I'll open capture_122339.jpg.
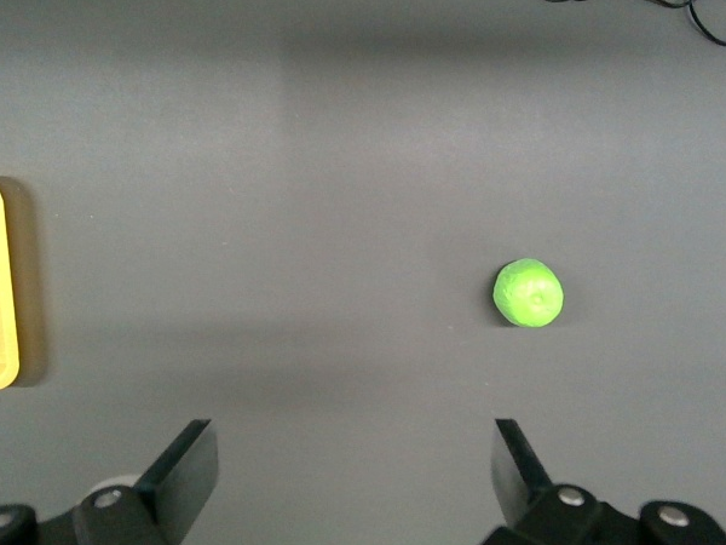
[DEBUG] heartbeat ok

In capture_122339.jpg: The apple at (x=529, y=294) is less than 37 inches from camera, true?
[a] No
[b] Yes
[b]
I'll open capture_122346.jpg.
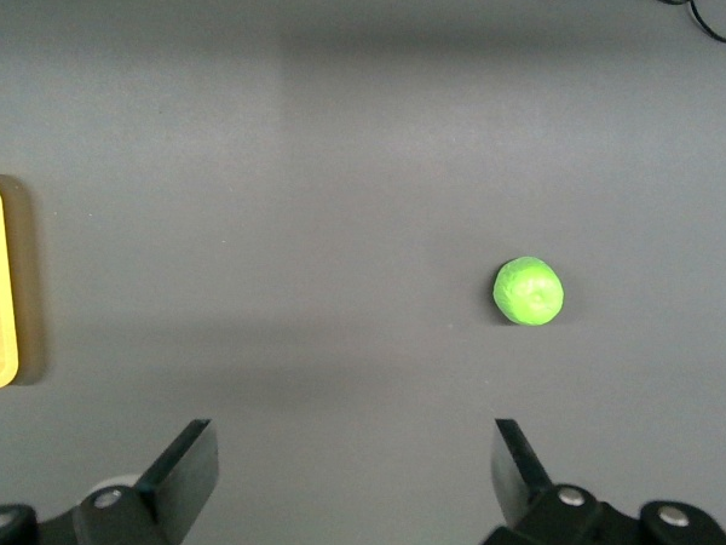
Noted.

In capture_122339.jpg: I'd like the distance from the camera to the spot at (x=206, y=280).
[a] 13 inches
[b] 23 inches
[b]
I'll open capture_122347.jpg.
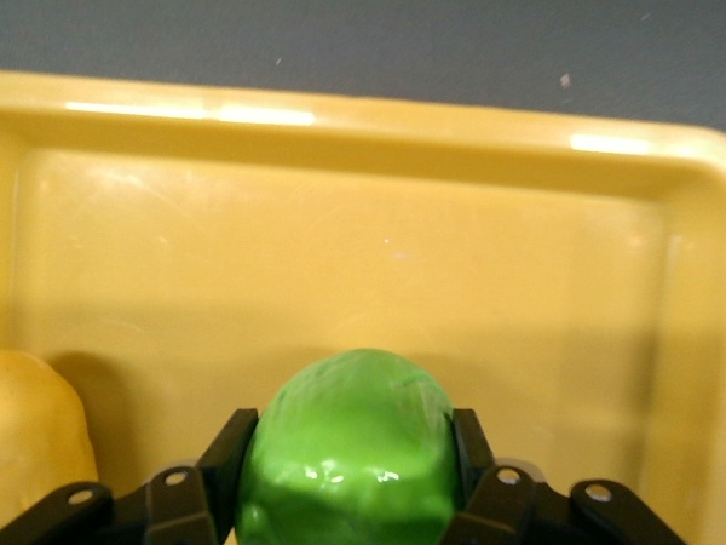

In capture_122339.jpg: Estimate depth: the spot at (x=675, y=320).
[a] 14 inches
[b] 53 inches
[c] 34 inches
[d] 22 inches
[d]
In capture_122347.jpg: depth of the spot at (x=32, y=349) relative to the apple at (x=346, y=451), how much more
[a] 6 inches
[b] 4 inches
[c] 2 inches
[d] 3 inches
[b]
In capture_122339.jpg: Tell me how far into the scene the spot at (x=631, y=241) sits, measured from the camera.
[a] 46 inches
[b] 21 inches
[b]
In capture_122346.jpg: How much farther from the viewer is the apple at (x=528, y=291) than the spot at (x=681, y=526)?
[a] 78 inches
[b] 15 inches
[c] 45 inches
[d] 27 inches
[b]
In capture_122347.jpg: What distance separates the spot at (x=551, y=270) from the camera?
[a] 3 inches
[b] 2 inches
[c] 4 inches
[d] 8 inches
[d]
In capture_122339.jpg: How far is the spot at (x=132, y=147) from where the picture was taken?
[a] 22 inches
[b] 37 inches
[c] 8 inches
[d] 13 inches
[a]
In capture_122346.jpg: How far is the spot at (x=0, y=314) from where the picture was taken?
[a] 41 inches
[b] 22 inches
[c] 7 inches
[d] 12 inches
[b]
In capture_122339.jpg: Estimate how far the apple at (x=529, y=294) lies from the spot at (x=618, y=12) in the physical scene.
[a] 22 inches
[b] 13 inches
[b]
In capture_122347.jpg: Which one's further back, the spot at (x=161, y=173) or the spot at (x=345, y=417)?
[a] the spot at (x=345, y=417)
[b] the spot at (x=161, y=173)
[b]
